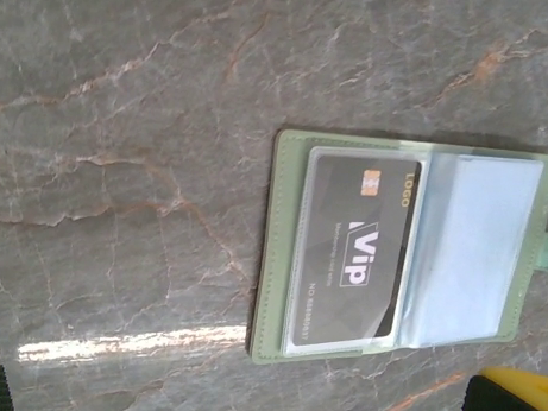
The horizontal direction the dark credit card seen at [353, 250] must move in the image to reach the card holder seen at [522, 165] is right.
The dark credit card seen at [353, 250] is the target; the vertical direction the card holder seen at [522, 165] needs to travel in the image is down.
